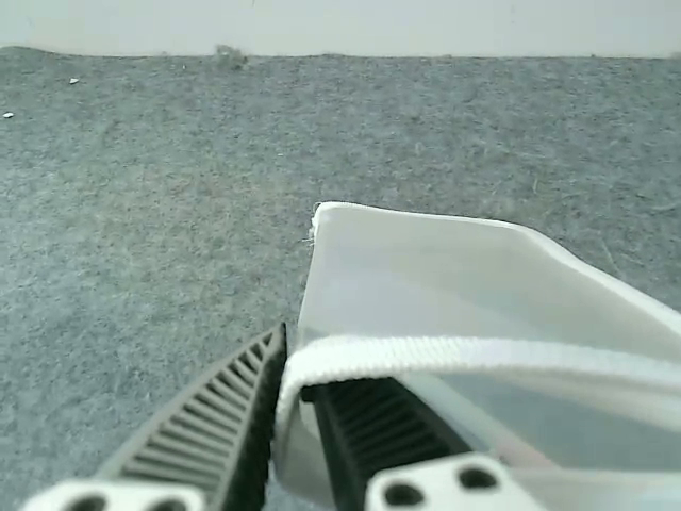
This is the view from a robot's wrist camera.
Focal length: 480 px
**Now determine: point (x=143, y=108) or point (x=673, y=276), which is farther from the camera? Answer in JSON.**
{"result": "point (x=143, y=108)"}

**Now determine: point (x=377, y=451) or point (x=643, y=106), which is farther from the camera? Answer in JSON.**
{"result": "point (x=643, y=106)"}

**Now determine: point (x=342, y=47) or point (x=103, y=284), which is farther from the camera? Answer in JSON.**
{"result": "point (x=342, y=47)"}

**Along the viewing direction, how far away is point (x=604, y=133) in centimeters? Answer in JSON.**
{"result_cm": 35.2}

